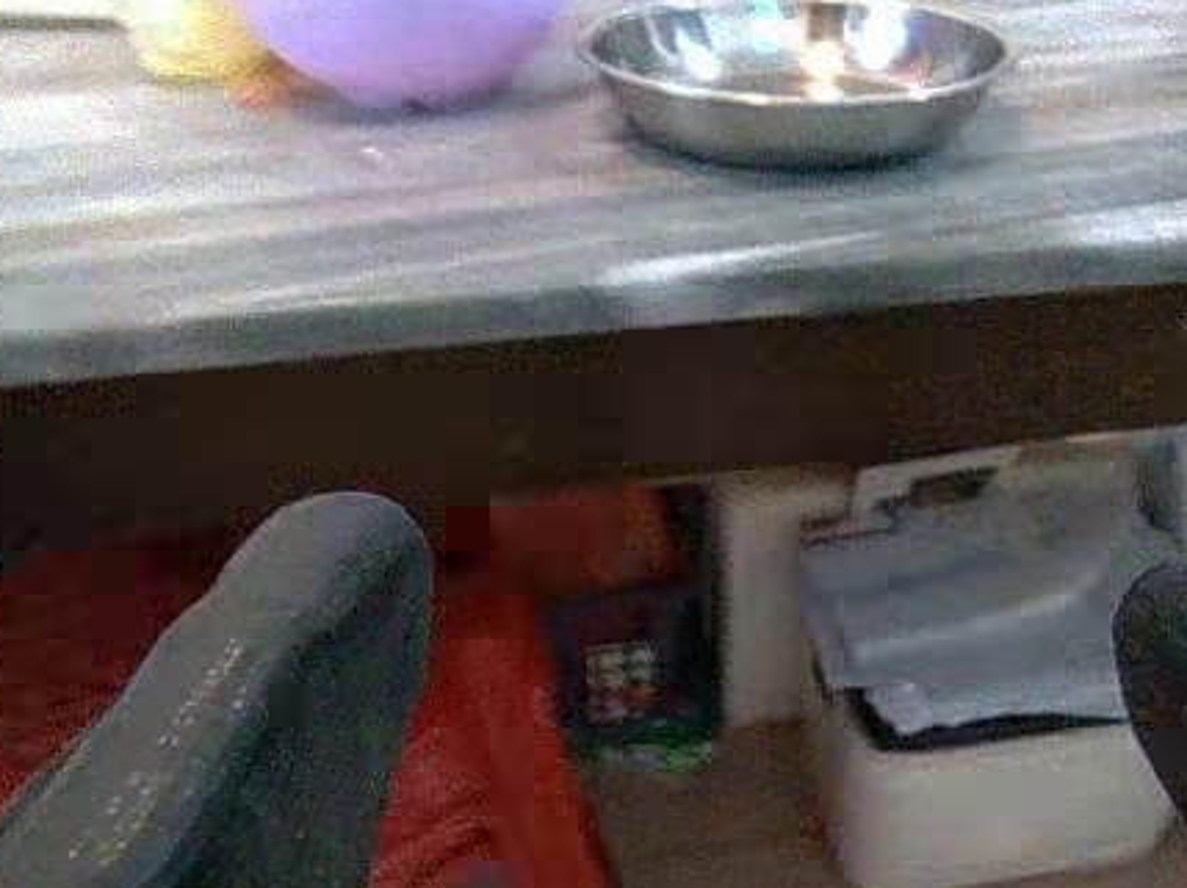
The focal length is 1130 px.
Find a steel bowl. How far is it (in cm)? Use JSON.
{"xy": [795, 76], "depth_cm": 42.0}
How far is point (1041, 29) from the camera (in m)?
0.51
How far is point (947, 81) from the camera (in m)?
0.42
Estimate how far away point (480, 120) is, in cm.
40.8
